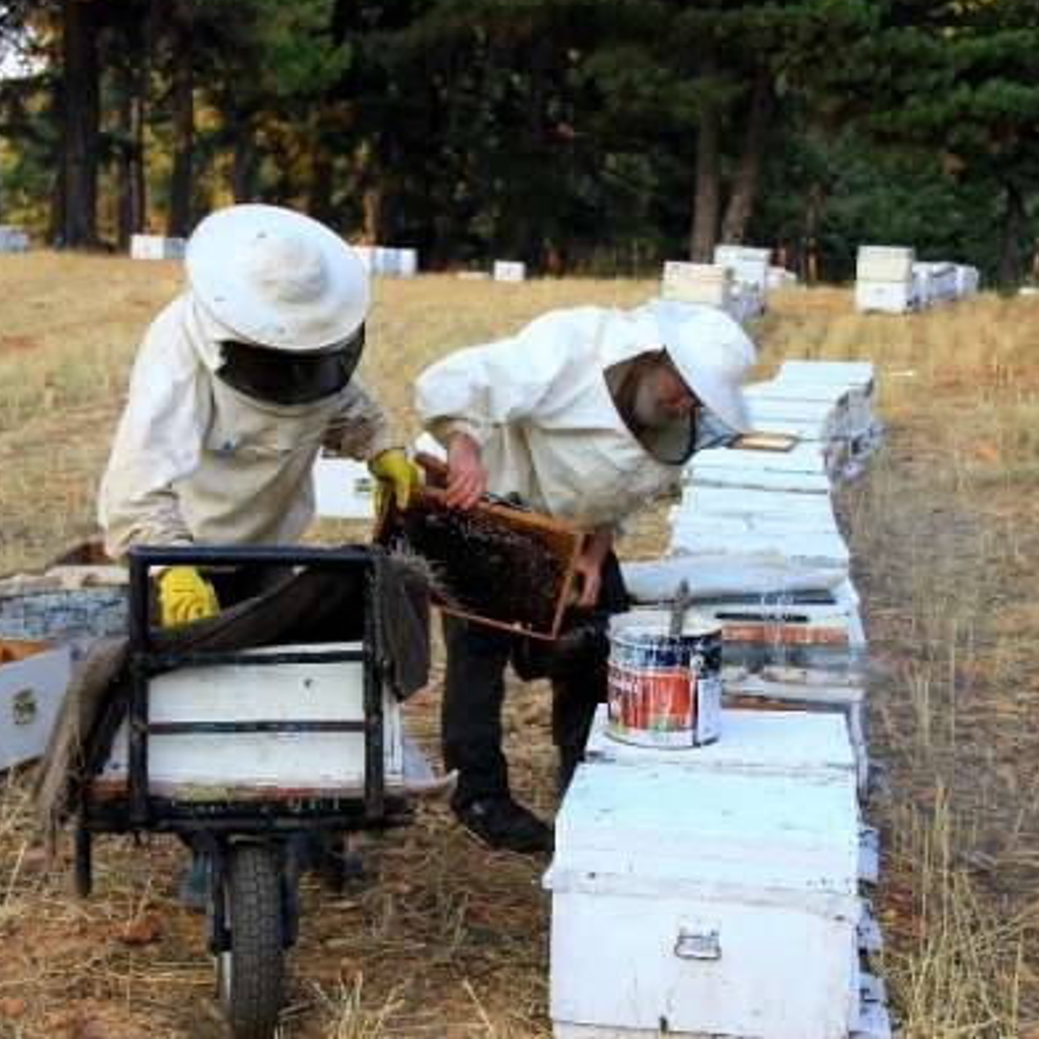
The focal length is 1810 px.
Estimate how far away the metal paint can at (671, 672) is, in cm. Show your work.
Edges: (664, 612), (664, 748)
Physical size ≈ 30.9 cm
Size in pixels = 748 − 612 = 136 px
Depth = focal length × physical size ÷ size in pixels = 1810 × 30.9 ÷ 136 = 411.2 cm
